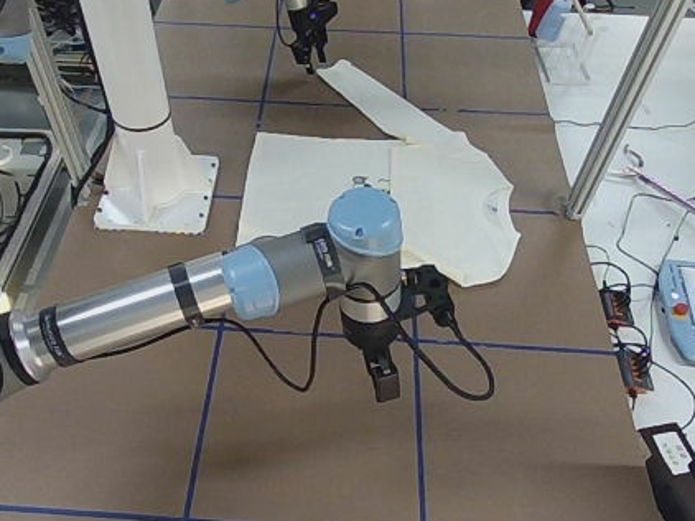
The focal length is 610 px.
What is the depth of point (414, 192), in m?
1.489
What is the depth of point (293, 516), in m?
1.025
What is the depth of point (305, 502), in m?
1.038
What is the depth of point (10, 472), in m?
1.066
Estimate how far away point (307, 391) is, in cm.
116.1
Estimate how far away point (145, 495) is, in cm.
104.4
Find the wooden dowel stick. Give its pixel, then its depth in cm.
(583, 18), 184.8 cm
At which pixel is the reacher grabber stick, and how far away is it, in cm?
(690, 205), 159.6 cm
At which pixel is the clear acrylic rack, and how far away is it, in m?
(562, 42), 1.929 m
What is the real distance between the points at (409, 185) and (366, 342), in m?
0.868
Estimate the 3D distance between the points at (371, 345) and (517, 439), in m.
0.502
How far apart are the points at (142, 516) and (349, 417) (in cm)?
40.5
